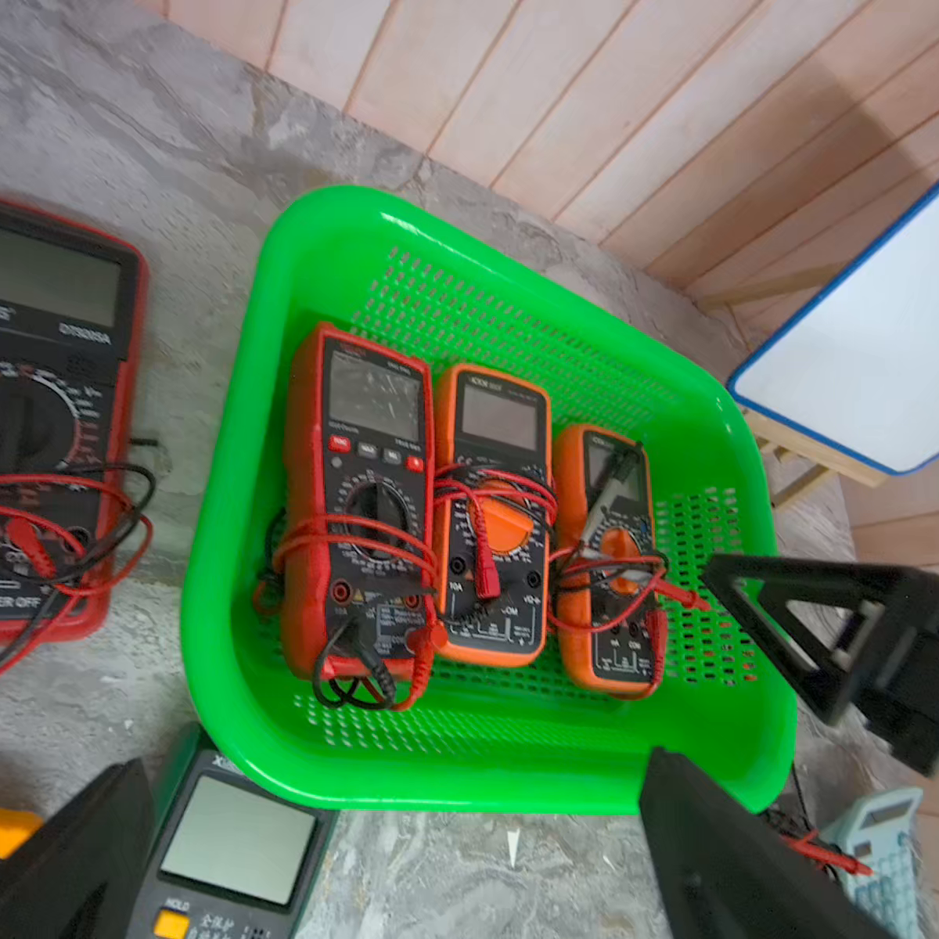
I need to line up with the orange multimeter located at [490, 542]. How far sideways in cm? Right 5.5 cm.
Does the extended centerline of the gripper come within 1 cm of the red multimeter located at [359, 455]? No.
Is the green basket located at [505, 741] less than 40 cm from the gripper's fingertips? Yes.
Advance the TCP 40 cm along its approach direction: would it remain short of the orange multimeter located at [490, 542]? No.
